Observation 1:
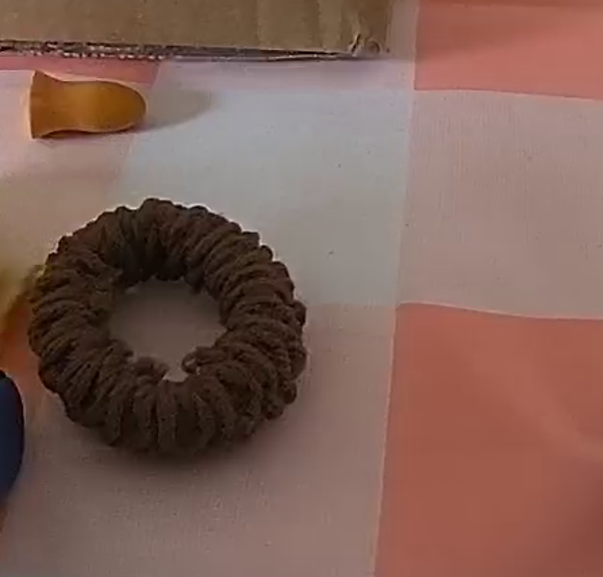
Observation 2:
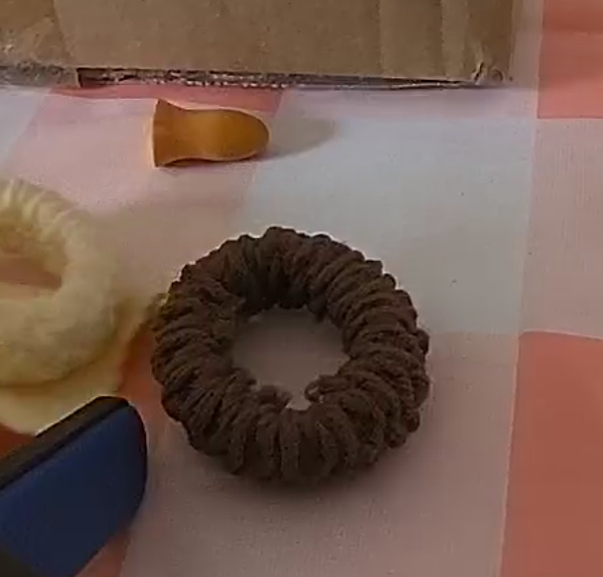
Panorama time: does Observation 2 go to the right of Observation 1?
No.

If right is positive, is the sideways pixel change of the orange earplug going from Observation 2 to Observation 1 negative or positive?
Negative.

